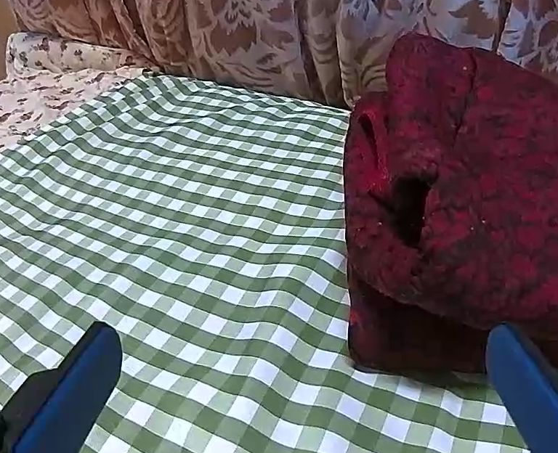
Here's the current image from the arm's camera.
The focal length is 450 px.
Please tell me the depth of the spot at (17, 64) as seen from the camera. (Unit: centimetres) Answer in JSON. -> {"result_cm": 77.8}
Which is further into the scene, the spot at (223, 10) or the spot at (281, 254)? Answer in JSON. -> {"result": "spot at (223, 10)"}
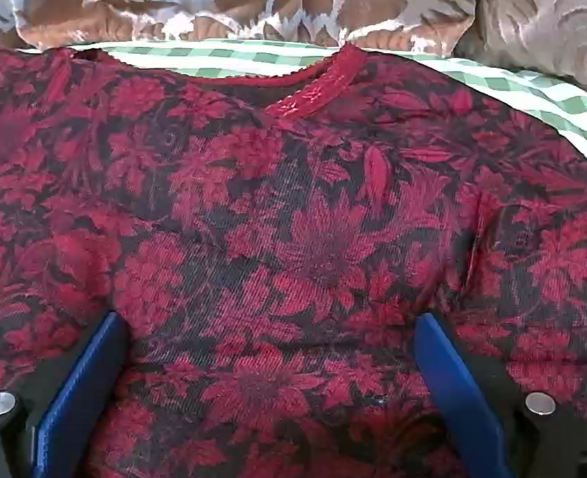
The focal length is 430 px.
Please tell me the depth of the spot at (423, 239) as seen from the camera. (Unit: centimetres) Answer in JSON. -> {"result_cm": 11.1}
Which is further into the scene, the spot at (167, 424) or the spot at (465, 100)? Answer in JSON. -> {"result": "spot at (465, 100)"}
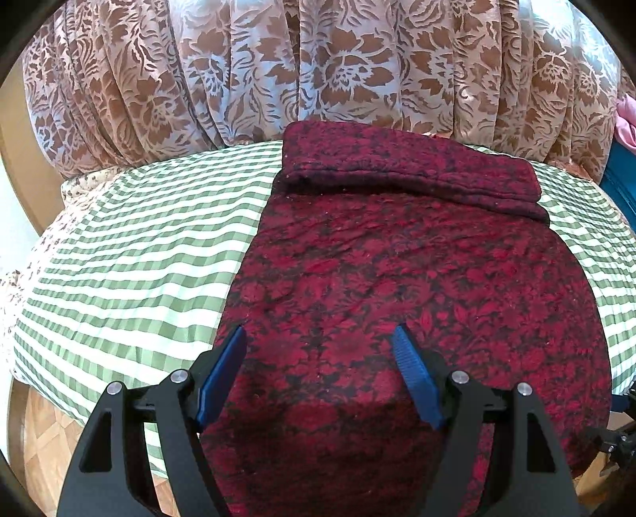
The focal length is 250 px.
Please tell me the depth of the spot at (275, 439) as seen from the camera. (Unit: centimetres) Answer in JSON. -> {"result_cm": 11.1}
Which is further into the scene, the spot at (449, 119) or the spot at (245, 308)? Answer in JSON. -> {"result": "spot at (449, 119)"}
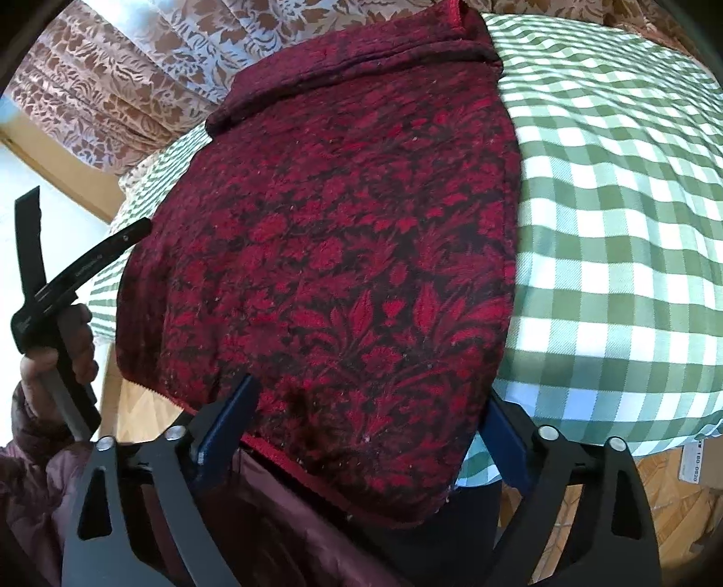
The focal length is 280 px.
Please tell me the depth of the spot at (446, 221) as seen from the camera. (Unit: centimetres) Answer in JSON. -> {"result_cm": 11.0}
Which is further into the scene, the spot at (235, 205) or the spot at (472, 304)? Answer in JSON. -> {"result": "spot at (235, 205)"}
